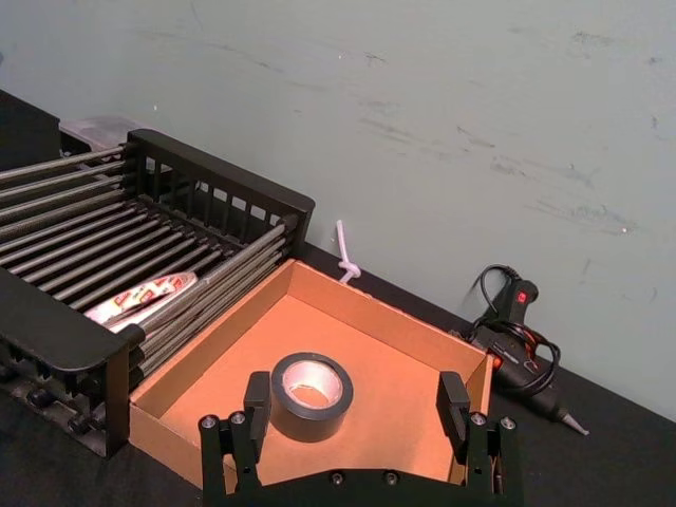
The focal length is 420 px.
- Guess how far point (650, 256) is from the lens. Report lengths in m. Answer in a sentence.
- It's 0.371 metres away.
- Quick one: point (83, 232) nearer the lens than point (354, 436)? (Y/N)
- N
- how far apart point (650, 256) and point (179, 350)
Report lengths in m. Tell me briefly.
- Approximately 0.403 metres.
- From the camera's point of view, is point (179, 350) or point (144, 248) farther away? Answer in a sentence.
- Point (144, 248) lies farther out.
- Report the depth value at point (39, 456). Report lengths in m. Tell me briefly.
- Looks like 0.232 metres.
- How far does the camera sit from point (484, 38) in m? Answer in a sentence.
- Point (484, 38) sits about 0.360 metres away.
